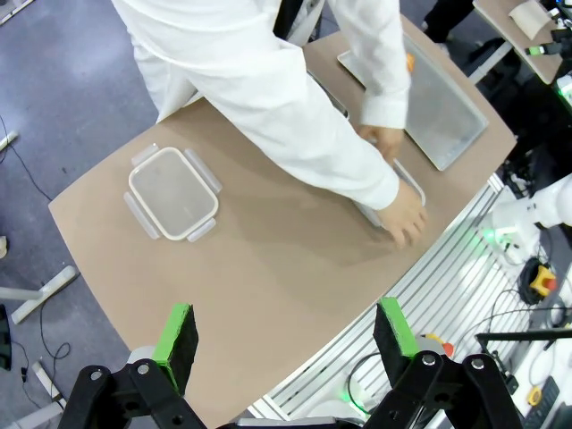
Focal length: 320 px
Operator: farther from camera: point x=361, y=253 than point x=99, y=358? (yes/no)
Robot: no
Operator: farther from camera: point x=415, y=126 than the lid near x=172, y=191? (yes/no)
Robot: yes
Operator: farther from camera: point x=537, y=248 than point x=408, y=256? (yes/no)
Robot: yes
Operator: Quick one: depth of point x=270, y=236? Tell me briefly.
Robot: Around 64.9 centimeters.
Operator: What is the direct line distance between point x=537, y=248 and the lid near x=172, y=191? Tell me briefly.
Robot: About 107.3 centimeters.
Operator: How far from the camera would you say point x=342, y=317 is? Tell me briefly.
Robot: Roughly 62.4 centimeters.
